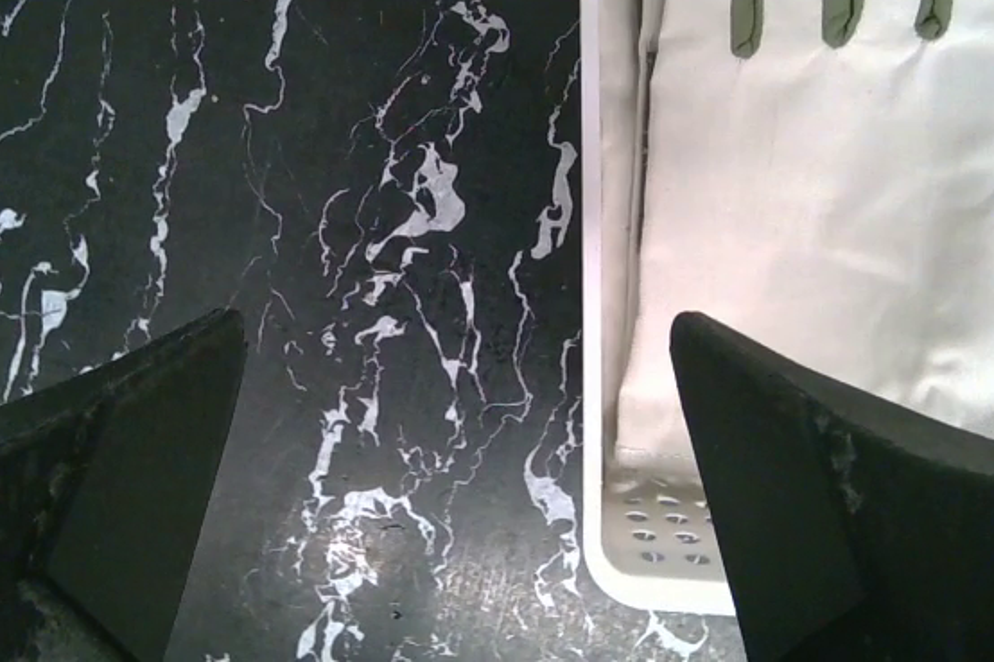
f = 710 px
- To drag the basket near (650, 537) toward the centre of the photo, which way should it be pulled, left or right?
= left
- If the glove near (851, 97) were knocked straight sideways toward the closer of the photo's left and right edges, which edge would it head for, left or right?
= right
